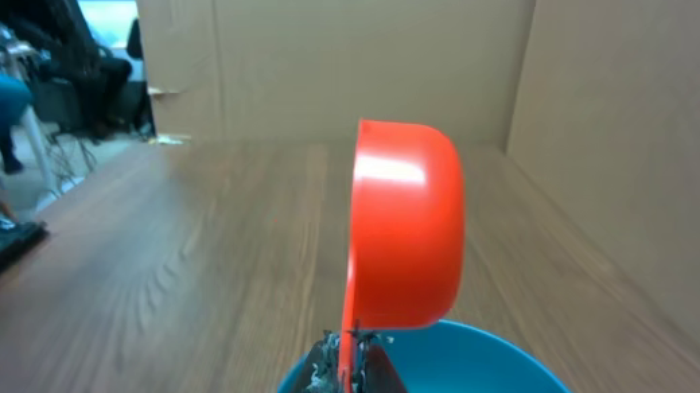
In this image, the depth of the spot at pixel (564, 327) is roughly 17.3 inches.
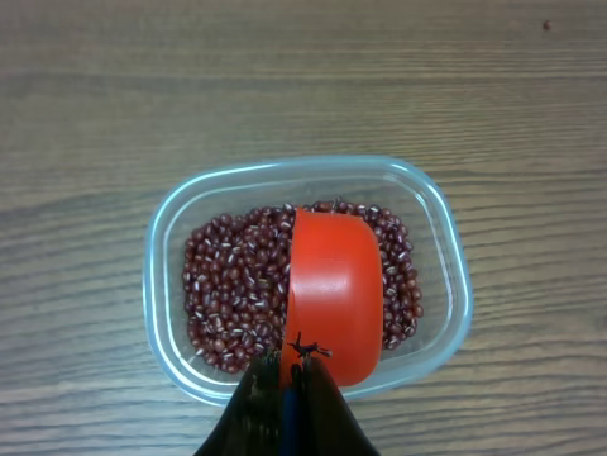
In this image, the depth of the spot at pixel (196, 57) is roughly 12.5 inches.
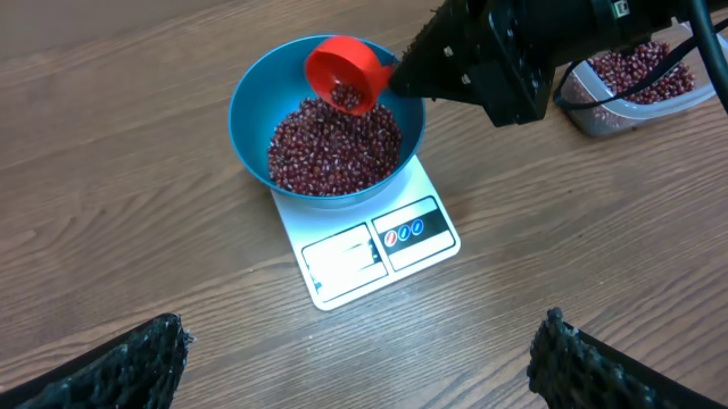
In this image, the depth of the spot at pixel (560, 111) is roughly 17.3 inches.
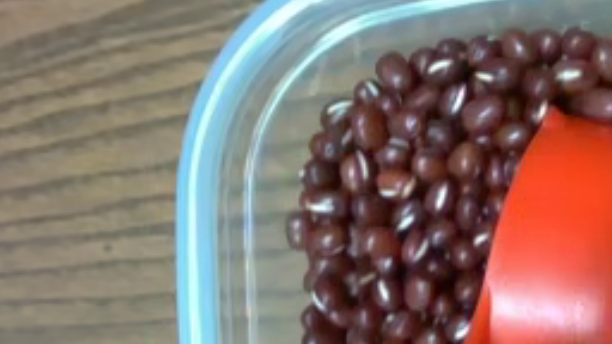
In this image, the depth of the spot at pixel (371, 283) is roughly 5.5 inches.
